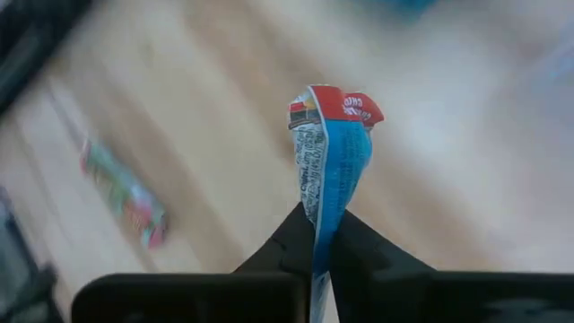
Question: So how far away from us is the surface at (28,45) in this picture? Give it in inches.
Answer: 13.5in

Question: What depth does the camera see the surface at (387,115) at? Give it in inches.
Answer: 9.2in

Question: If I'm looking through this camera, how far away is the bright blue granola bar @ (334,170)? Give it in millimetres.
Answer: 77mm

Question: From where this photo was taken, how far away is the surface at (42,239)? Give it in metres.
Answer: 0.347m

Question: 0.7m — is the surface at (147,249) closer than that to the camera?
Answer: yep

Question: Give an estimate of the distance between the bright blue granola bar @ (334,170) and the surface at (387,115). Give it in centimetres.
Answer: 17.6cm

